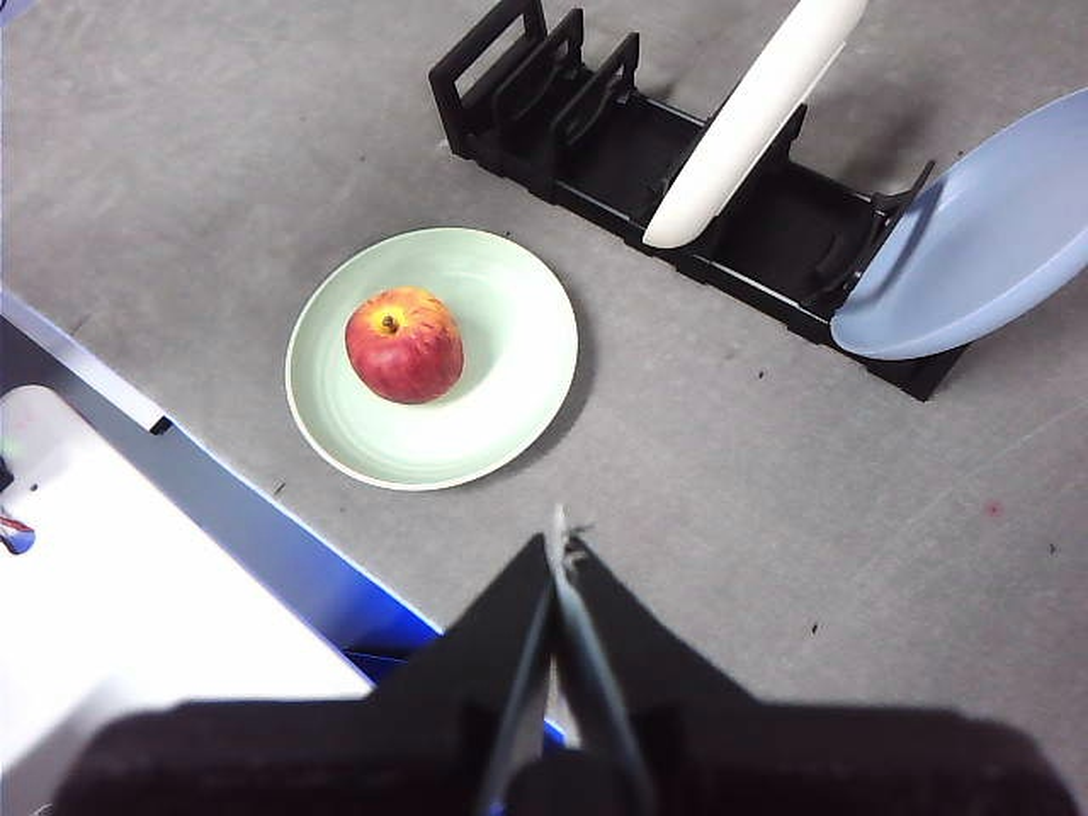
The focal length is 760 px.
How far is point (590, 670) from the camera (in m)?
0.09
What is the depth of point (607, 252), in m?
0.57
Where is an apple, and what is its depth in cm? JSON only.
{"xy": [403, 342], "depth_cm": 47.0}
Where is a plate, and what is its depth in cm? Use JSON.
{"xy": [495, 368], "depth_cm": 53.0}
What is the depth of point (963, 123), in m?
0.58
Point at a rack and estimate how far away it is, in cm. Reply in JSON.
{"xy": [560, 121], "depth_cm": 52.5}
